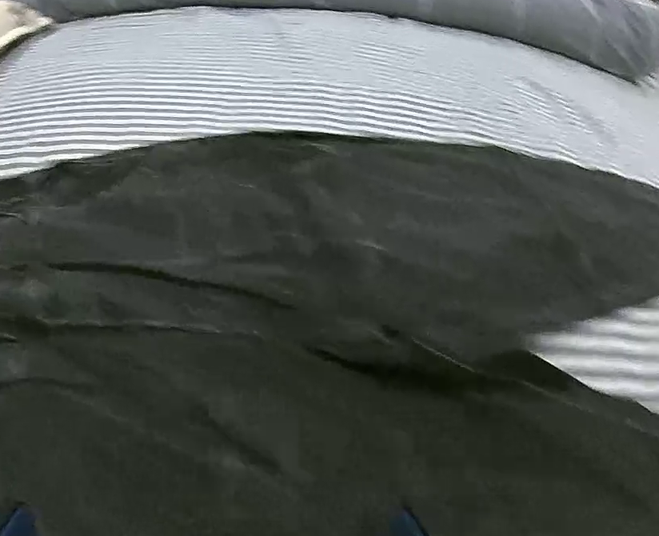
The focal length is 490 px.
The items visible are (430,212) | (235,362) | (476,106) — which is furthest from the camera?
(476,106)

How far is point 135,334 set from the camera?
24.2cm

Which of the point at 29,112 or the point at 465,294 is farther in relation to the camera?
the point at 29,112

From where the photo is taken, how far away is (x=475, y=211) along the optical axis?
1.262ft

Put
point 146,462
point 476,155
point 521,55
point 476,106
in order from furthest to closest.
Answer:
1. point 521,55
2. point 476,106
3. point 476,155
4. point 146,462

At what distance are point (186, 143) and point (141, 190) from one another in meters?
0.080

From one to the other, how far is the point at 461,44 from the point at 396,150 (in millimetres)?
473

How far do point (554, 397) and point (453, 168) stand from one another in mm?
231

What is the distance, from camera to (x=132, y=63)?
0.578 meters

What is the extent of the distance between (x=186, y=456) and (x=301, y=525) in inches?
2.36

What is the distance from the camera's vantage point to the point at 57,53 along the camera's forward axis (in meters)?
0.626

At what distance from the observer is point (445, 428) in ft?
0.772

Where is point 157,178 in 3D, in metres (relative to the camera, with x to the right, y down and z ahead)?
(-0.126, -0.072, 0.356)

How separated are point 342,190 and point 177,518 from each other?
0.259 metres

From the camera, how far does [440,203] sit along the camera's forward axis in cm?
38.2

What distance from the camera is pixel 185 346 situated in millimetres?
241

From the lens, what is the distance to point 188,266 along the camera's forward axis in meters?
0.278

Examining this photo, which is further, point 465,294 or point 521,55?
point 521,55

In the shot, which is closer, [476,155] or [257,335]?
[257,335]

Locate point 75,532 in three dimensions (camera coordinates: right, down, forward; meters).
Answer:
(-0.108, 0.114, 0.172)

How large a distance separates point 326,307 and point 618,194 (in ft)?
1.316

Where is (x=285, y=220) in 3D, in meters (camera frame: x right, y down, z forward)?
(-0.028, -0.032, 0.329)

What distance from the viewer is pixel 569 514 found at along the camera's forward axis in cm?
21.6
